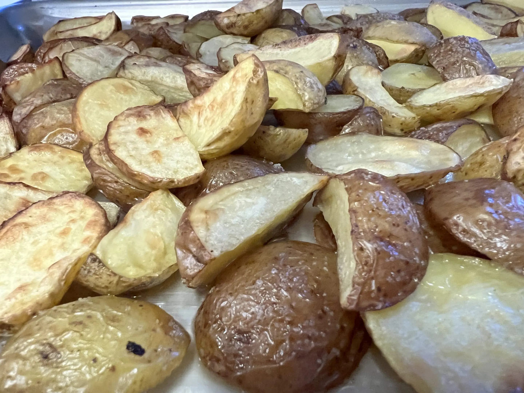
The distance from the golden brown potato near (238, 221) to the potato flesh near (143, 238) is 32 mm.
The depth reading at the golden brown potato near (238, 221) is 162 mm.
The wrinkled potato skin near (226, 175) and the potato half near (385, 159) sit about 57 mm from each other.
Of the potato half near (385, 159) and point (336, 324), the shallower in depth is point (336, 324).
